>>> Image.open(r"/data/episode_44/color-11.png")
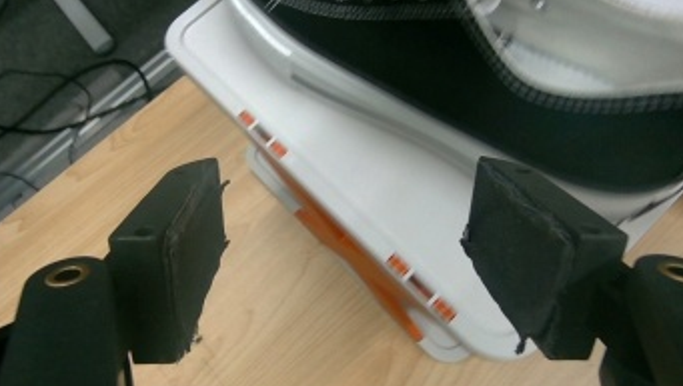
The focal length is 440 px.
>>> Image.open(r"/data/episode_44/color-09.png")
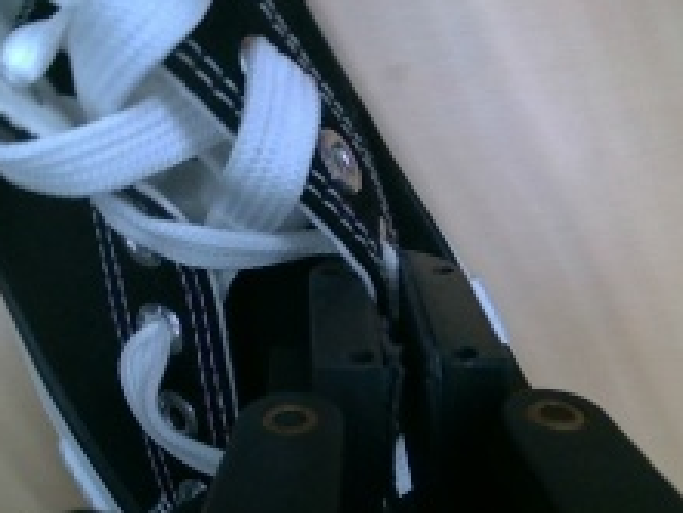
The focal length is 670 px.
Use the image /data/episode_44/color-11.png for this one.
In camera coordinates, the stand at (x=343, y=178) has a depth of 21.1 cm.
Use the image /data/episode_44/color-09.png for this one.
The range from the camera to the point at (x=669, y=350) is 22.8 cm.
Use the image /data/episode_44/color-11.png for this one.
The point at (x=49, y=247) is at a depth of 40.6 cm.
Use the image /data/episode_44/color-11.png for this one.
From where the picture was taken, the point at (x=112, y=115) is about 129.0 cm away.
